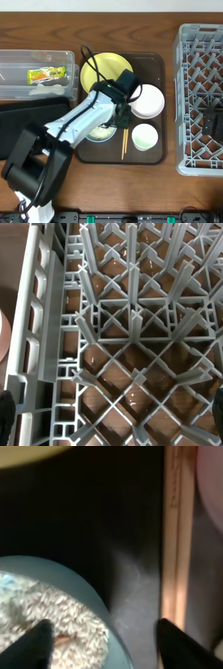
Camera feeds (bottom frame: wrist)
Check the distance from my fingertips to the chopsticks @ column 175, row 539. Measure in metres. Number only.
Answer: 0.064
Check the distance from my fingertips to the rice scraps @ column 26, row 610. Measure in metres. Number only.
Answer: 0.053
